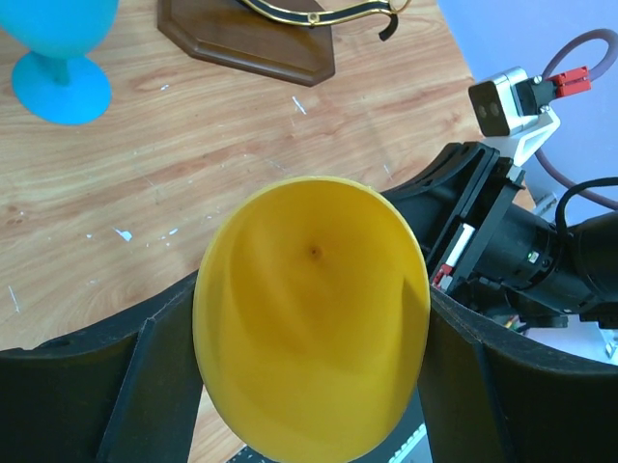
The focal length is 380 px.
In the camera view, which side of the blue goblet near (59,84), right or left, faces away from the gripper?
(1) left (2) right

1

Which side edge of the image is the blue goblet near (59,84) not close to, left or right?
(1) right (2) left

1

